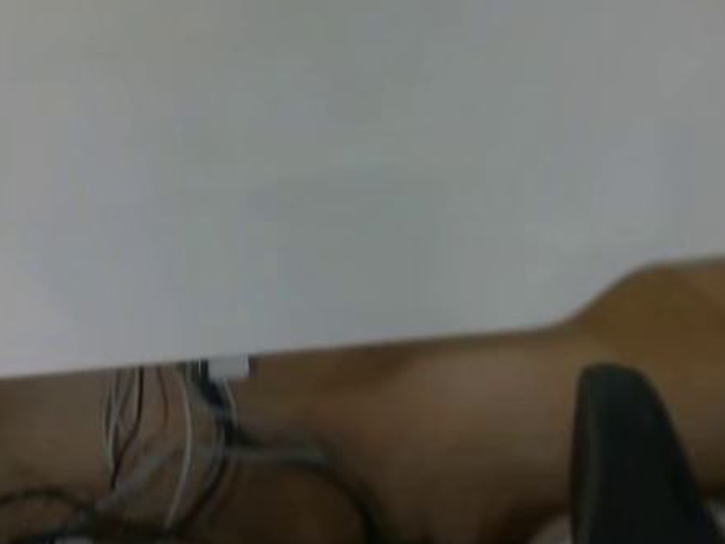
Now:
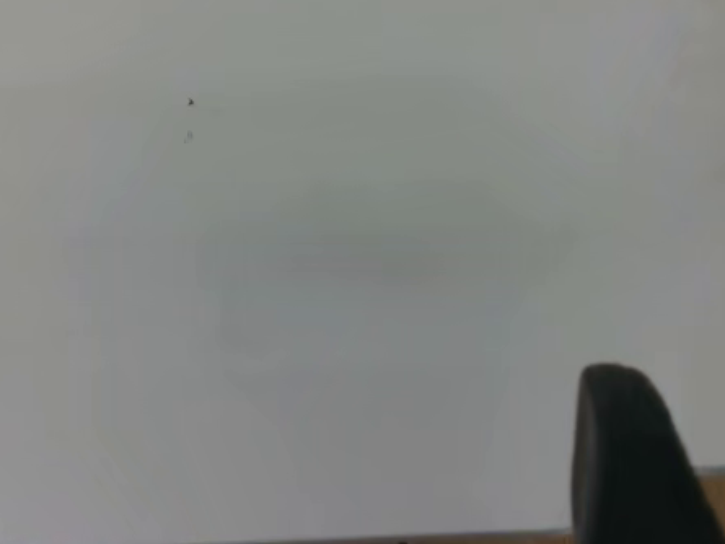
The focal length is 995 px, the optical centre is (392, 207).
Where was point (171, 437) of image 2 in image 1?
[138, 257]
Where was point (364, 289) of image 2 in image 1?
[323, 92]
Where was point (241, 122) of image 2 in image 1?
out of view
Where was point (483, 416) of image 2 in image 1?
[453, 218]
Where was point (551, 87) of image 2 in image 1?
out of view
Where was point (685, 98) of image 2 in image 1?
out of view
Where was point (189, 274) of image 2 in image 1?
[135, 85]
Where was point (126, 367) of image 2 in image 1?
[81, 188]
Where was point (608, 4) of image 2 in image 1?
out of view
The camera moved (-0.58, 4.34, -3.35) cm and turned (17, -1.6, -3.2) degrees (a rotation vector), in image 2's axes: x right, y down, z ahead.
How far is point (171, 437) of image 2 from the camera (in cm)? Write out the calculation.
Same point in image 1: (138, 257)
Lens distortion: small
With the camera's turn undone = (138, 257) rotated by (-17, 1.6, 3.2) degrees = (142, 550)
Parallax in y = 550 − 437 = 113 px
Pixels from centre = 550 − 207 = 343 px
Depth = (focal length × move down − pixels from centre × move ahead) ÷ parallax = (995 × 4.34 − 343 × (-3.35)) ÷ 113 = (4318.3 − (-1149.05)) ÷ 113 = 5467.35 ÷ 113 = 48.4 cm
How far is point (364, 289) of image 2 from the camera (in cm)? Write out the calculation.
Same point in image 1: (323, 92)
Lens distortion: small
With the camera's turn undone = (323, 92) rotated by (-17, 1.6, 3.2) degrees = (349, 387)
Parallax in y = 387 − 289 = 98 px
Pixels from centre = 387 − 207 = 180 px
Depth = (focal length × move down − pixels from centre × move ahead) ÷ parallax = (995 × 4.34 − 180 × (-3.35)) ÷ 98 = (4318.3 − (-603)) ÷ 98 = 4921.3 ÷ 98 = 50.2 cm
